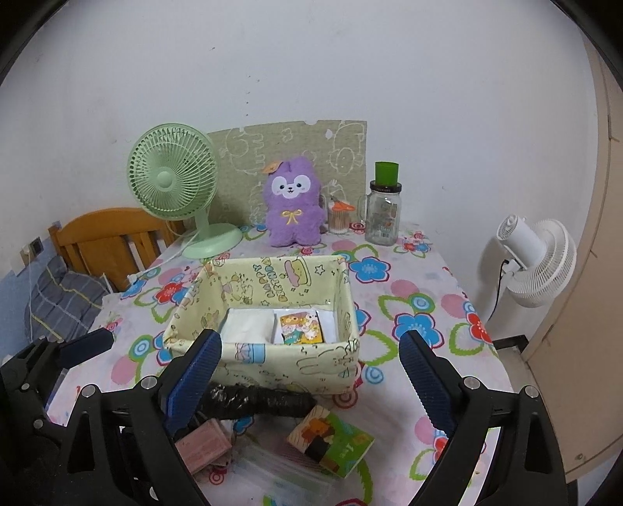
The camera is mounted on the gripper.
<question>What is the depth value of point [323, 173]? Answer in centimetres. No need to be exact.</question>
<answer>59 cm</answer>
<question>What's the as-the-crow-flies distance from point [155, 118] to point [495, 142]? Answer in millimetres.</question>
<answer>1014 mm</answer>
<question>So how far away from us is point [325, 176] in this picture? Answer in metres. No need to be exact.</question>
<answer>0.60 m</answer>
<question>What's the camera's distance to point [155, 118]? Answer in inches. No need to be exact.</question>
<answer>20 in</answer>
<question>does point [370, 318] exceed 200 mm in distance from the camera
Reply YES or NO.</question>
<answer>YES</answer>
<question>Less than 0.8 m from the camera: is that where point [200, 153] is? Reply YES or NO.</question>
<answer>YES</answer>
